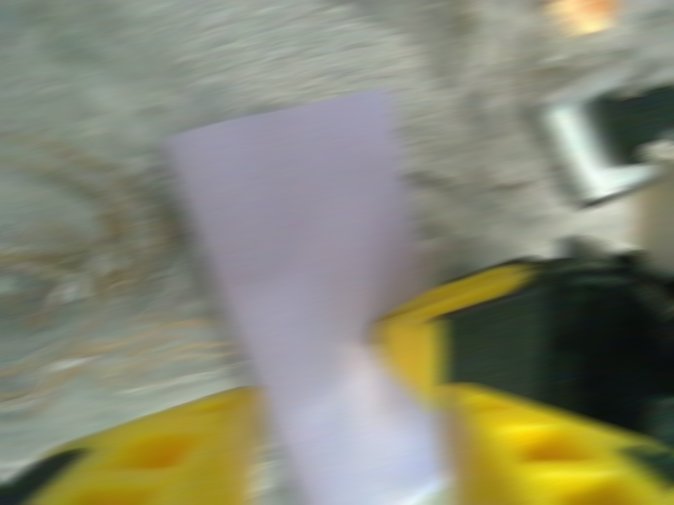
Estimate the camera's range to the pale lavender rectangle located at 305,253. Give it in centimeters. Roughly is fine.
15 centimetres
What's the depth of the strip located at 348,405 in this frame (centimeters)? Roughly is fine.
18 centimetres
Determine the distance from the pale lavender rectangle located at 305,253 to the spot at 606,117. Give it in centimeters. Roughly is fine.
11 centimetres
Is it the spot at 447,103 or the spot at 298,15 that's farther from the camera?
the spot at 447,103
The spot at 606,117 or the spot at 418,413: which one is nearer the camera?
the spot at 606,117
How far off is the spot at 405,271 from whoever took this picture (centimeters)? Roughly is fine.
18 centimetres
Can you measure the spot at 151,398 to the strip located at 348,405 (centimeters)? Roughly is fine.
8 centimetres
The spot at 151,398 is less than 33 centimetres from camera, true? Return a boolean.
true
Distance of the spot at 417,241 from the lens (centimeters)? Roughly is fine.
18 centimetres
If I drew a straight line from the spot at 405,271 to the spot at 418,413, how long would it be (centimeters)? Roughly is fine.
7 centimetres
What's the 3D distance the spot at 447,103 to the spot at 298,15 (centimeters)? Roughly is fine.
7 centimetres
